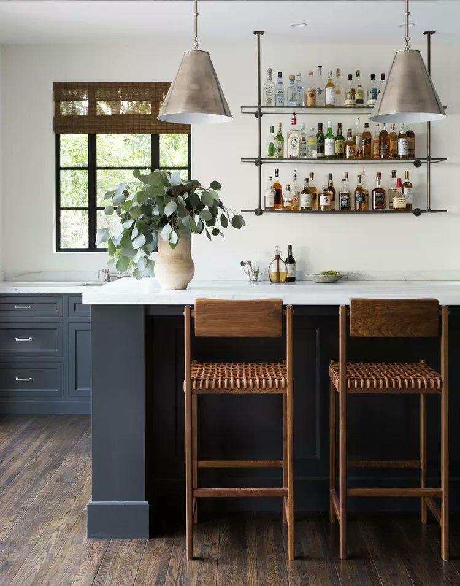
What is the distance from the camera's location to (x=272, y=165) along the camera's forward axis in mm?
4664

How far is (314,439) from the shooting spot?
115 inches

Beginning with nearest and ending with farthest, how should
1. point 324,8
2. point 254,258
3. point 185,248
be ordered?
point 185,248
point 324,8
point 254,258

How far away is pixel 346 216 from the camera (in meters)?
4.70

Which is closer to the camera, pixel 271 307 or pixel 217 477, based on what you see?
pixel 271 307

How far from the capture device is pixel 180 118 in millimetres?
2881

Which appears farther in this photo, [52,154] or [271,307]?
[52,154]

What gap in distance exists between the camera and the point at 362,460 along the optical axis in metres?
2.87

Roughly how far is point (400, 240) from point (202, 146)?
162 centimetres

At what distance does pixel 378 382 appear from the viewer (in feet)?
7.94

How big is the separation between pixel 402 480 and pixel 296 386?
2.13 feet

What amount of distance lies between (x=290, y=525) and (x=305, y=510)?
0.50m

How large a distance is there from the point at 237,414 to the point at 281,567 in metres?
0.72

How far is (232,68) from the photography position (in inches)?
184

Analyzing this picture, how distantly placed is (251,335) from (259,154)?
2.52m

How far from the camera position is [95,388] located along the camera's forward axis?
8.78 ft

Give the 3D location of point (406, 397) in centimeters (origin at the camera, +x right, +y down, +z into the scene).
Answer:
(81, 48, 292)

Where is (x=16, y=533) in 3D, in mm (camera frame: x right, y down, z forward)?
(-909, 1022, 2703)

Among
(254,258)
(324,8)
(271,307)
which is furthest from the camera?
(254,258)

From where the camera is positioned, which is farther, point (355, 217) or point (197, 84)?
point (355, 217)

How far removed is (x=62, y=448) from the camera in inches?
154

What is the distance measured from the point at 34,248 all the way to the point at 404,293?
11.6ft

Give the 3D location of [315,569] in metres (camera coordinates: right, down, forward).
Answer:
(0.32, 1.04, 2.40)
